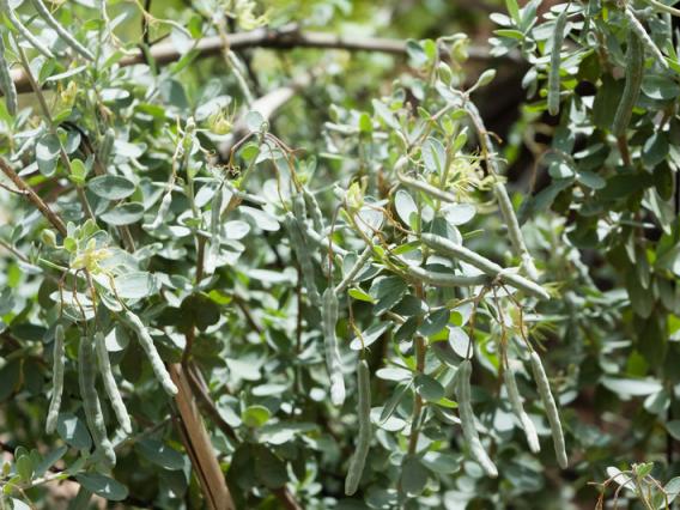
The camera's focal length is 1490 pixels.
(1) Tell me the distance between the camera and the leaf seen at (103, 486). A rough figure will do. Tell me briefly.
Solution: Looks like 53 centimeters.
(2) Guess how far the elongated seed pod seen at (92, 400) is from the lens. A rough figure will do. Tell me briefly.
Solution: About 52 centimeters from the camera.
